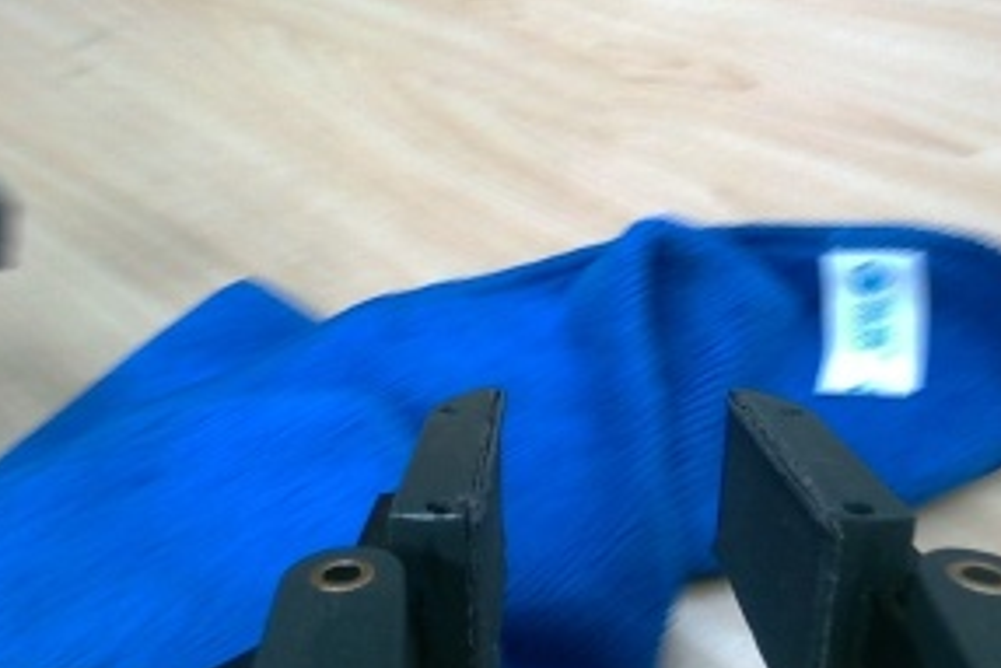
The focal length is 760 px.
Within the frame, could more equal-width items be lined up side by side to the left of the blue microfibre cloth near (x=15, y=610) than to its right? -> No.
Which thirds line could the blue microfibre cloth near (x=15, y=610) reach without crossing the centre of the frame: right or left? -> Left.
